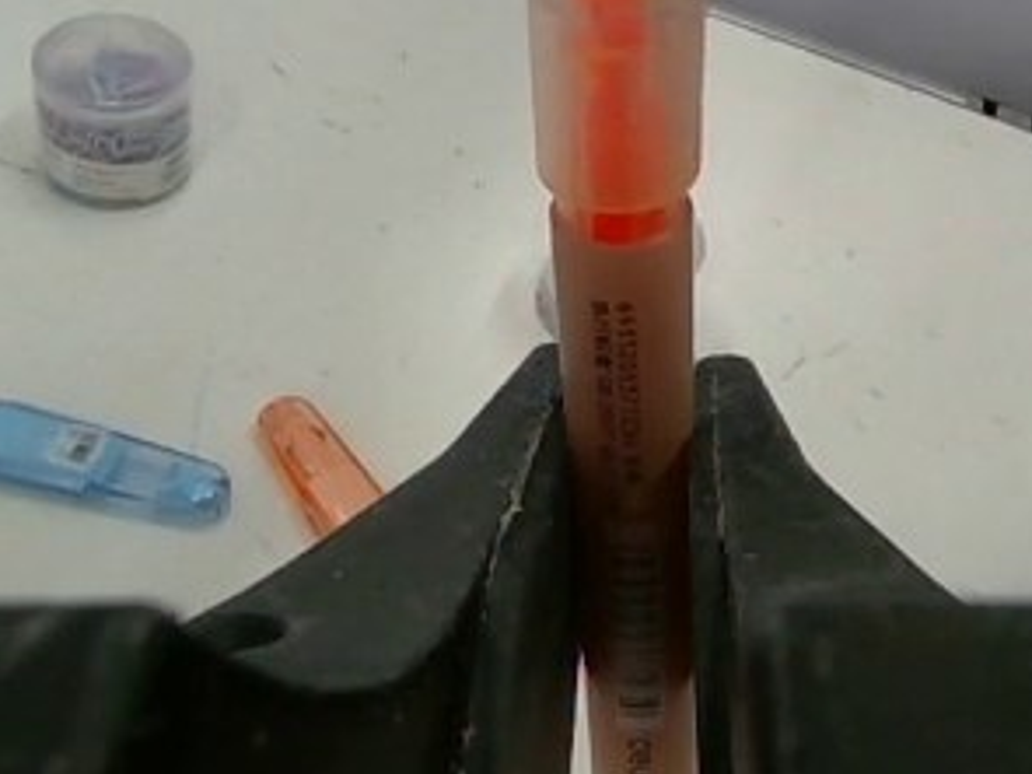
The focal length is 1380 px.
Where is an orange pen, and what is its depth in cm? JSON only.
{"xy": [617, 75], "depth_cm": 9.5}
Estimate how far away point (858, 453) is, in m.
0.556
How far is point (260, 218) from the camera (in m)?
0.562
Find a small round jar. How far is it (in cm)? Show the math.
Location: (117, 106)
Edges: (113, 15), (113, 204)
Apparent size = 204 - 15 = 189 px
Physical size ~ 7.5 cm
Depth = focal length * physical size / apparent size = 1380 * 7.5 / 189 = 54.8 cm
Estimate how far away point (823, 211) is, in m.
0.659
